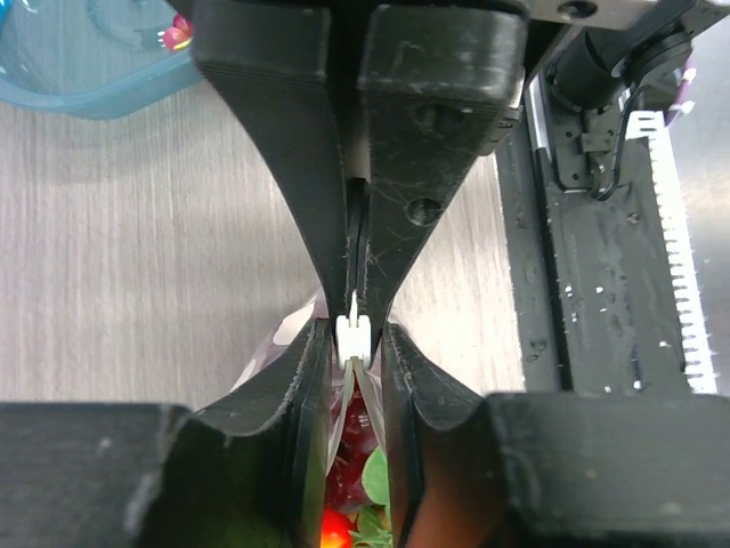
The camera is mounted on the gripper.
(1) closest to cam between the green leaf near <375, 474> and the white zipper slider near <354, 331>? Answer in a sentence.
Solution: Of the green leaf near <375, 474> and the white zipper slider near <354, 331>, the one in front from the camera's view is the white zipper slider.
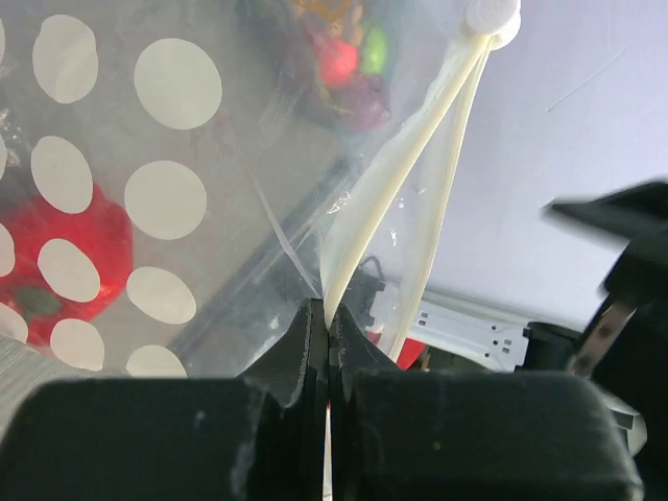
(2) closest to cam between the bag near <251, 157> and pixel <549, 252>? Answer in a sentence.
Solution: Of the bag near <251, 157> and pixel <549, 252>, the one in front from the camera's view is the bag near <251, 157>.
